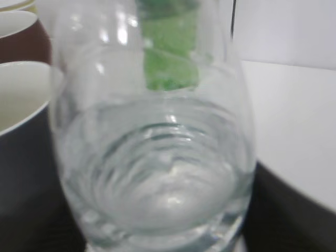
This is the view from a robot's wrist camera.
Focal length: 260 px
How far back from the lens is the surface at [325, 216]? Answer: 6.8 cm.
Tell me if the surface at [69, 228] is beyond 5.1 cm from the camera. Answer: Yes.
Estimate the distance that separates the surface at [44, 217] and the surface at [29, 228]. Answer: 0.6 cm.
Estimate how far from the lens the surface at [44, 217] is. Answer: 7.0 cm.
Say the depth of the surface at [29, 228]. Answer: 6.5 cm.
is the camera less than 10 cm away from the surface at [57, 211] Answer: Yes.
